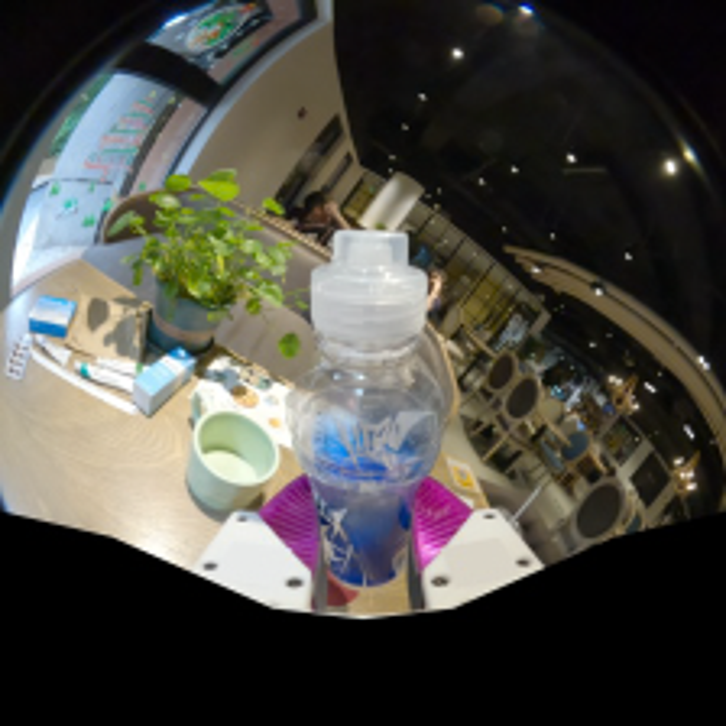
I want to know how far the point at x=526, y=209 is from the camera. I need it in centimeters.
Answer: Looks like 318.7cm.
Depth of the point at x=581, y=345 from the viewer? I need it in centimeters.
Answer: Its depth is about 492.9cm.
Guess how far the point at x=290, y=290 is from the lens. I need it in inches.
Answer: The depth is 51.8in.
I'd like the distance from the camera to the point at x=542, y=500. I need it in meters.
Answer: Depth: 2.730m.
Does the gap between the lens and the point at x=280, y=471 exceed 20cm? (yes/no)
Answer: yes
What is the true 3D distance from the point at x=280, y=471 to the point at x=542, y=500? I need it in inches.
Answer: Just about 146.8in.
